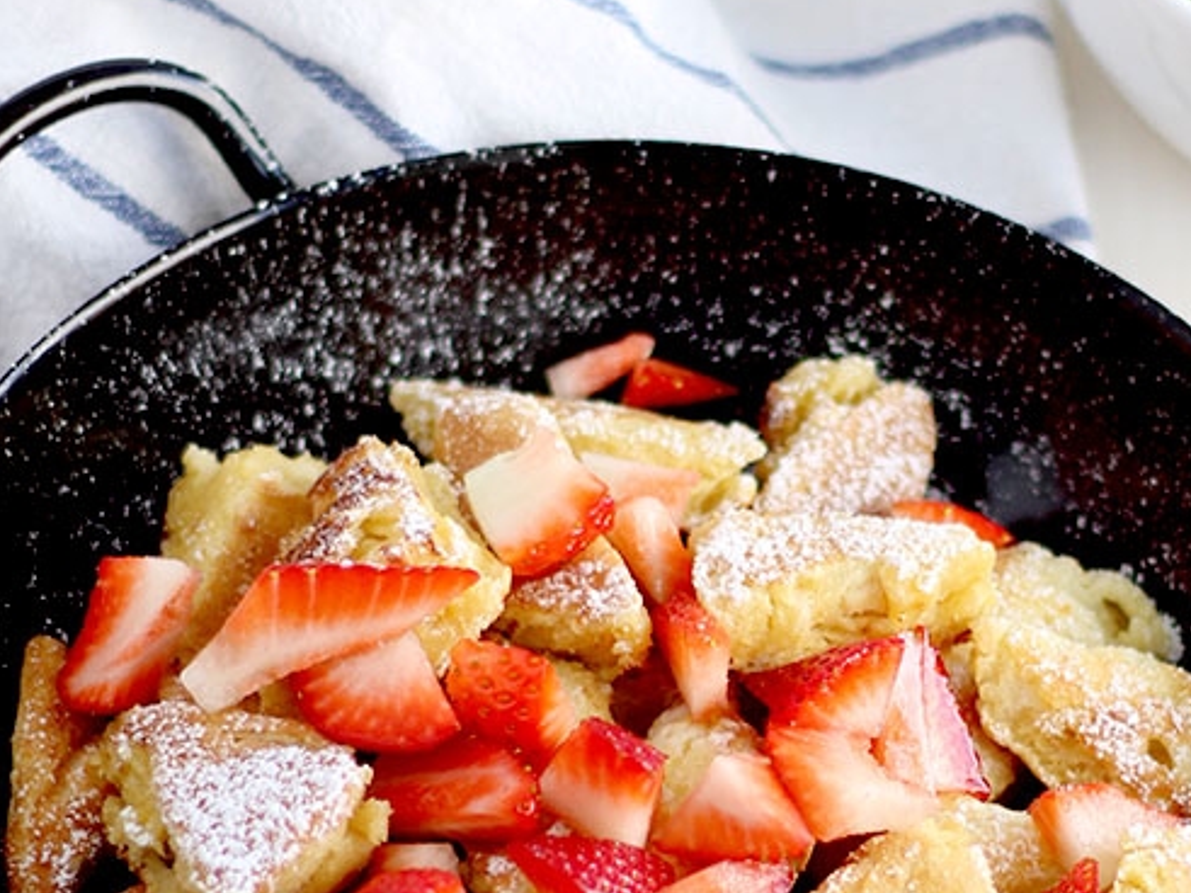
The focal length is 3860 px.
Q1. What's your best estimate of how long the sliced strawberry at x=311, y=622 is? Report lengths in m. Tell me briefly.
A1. Somewhere around 0.042 m.

